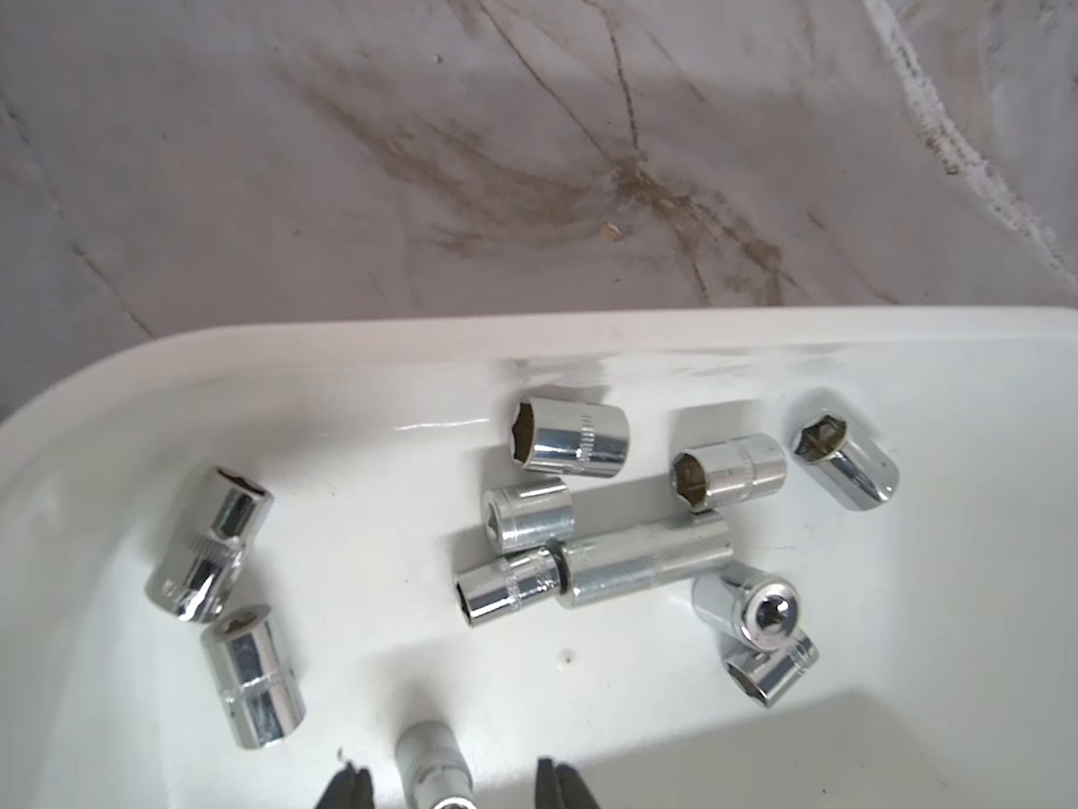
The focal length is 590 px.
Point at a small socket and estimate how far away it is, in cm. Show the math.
Pixel: (441, 790)
Endpoints: (405, 797), (471, 775)
Size in the image = √((471 − 405)² + (797 − 775)²) = 70 px
True size ≈ 1.6 cm
Depth = focal length × true size ÷ size in the image = 590 × 1.6 ÷ 70 = 13.5 cm
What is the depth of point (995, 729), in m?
0.158
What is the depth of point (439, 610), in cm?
15.0
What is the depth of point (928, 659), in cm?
17.2
